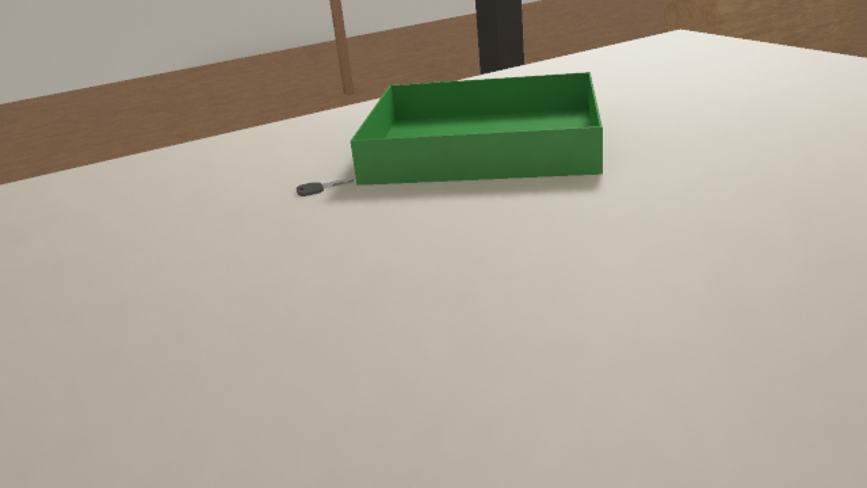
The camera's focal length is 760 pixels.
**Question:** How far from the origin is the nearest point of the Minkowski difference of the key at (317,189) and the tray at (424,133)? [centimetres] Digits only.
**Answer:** 0.5

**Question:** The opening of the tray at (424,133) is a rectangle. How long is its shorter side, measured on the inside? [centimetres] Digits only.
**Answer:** 19.0

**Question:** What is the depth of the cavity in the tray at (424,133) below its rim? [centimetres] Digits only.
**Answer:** 4.1

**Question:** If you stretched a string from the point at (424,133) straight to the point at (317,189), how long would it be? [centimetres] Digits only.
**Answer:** 17.0

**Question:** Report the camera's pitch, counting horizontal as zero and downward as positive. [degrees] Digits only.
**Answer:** 26

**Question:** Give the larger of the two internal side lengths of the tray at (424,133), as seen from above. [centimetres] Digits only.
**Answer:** 21.6

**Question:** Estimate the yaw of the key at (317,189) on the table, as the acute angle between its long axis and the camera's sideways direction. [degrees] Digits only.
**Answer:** 19

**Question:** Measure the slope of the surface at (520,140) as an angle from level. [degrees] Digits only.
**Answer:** 90

